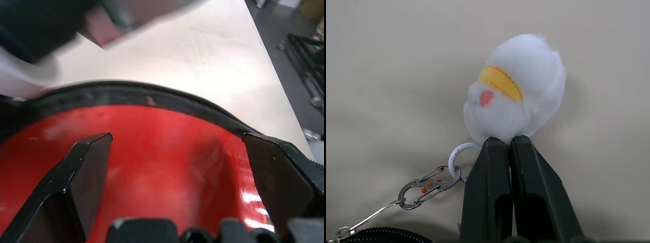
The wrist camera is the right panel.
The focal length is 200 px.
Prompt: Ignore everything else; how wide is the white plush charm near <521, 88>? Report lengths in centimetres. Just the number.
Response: 4.0

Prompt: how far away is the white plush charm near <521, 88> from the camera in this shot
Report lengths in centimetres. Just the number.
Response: 8.8

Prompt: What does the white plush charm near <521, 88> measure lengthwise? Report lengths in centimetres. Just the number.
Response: 5.7

